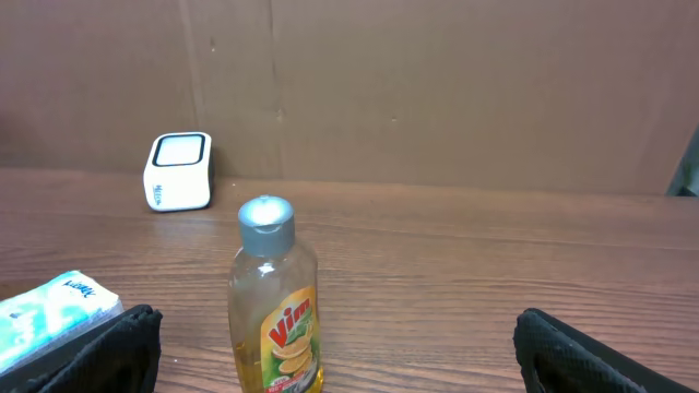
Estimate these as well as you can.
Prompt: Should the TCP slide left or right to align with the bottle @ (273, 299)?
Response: left

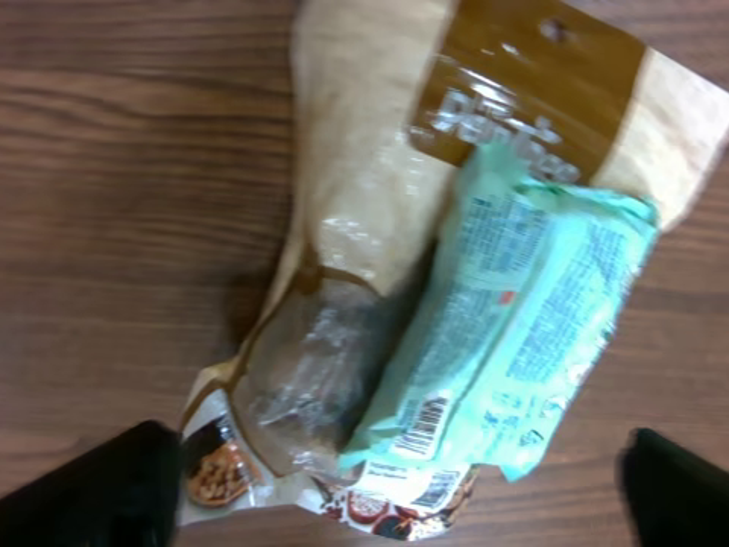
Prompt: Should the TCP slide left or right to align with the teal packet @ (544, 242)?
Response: right

